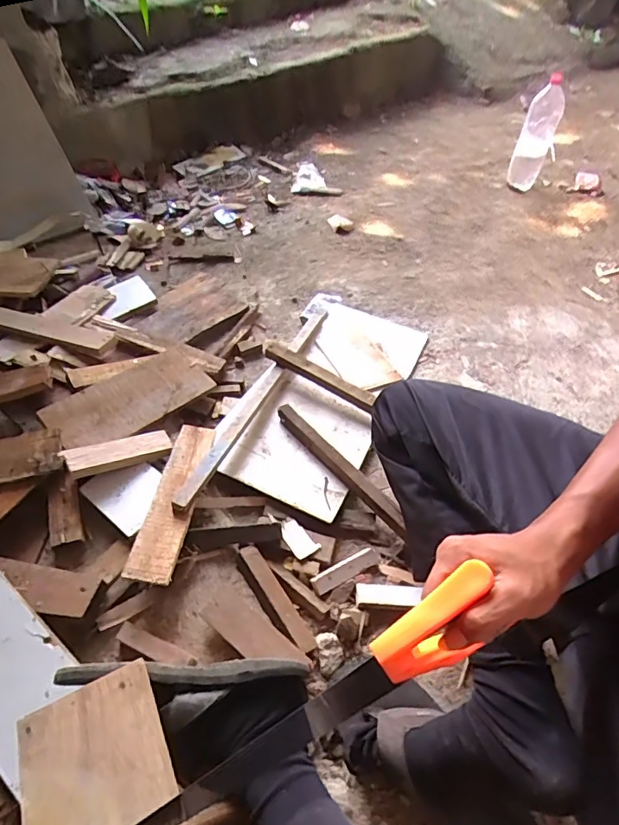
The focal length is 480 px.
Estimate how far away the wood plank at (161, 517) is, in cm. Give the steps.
Endpoints: (197, 427), (144, 582)
Physical size ≈ 25.6 cm
Size in pixels = √((197 − 144)² + (582 − 427)²) = 164 px
Depth = focal length × physical size ÷ size in pixels = 480 × 25.6 ÷ 164 = 74.9 cm
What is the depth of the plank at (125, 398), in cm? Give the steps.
Endpoints: (59, 436), (203, 369)
Physical size ≈ 29.1 cm
Size in pixels = √((203 − 59)² + (436 − 369)²) = 159 px
Depth = focal length × physical size ÷ size in pixels = 480 × 29.1 ÷ 159 = 87.8 cm
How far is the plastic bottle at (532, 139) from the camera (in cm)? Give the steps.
Endpoints: (561, 73), (519, 192)
Physical size ≈ 39.3 cm
Size in pixels = √((561 − 519)² + (192 − 73)²) = 126 px
Depth = focal length × physical size ÷ size in pixels = 480 × 39.3 ÷ 126 = 149.7 cm
